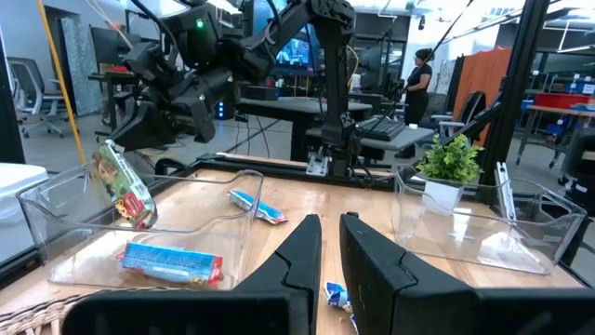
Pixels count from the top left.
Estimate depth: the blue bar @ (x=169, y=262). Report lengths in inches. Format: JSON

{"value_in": 14.2}

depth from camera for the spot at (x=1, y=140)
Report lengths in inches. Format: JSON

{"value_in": 79.4}

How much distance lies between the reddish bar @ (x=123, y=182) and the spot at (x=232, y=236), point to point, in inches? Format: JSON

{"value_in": 5.5}

